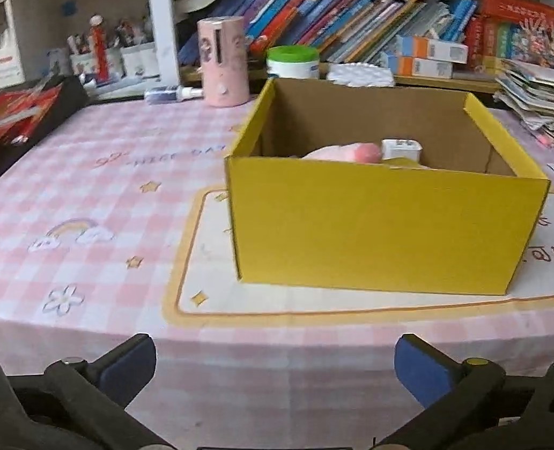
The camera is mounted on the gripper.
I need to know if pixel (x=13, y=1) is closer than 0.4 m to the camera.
No.
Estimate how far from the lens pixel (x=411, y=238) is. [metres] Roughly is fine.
The camera is separated from pixel (x=411, y=238) by 0.30 m.
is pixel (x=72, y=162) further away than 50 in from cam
No.
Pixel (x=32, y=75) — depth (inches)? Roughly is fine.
Pixel (x=32, y=75) appears at a camera distance of 34 in.
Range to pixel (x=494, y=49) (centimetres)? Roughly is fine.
From the lens, pixel (x=494, y=49) is about 81 cm away.
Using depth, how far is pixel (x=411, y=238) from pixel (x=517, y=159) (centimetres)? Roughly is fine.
The estimated distance from pixel (x=517, y=159) to pixel (x=411, y=238) is 13 cm.
